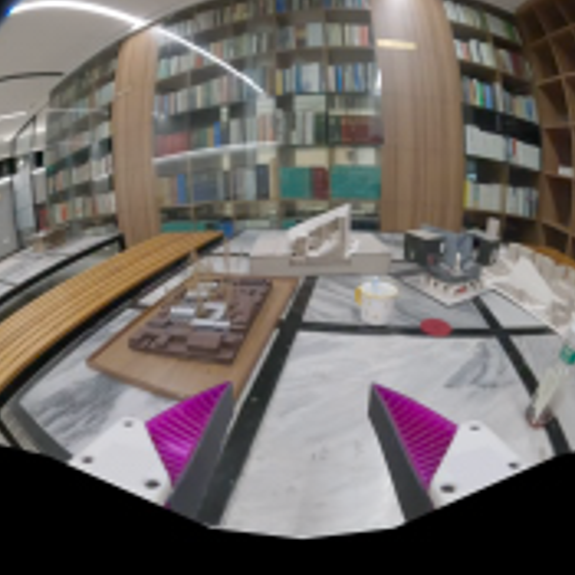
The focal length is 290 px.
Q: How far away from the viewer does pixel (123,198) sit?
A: 283.0 centimetres
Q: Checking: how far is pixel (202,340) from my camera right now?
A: 61.1 centimetres
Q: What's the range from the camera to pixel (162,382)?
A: 54.5 centimetres
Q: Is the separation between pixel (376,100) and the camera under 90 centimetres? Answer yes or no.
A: no
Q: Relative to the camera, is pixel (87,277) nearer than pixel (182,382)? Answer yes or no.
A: no
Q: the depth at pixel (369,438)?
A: 41.3 centimetres
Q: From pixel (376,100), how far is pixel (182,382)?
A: 247.2 centimetres
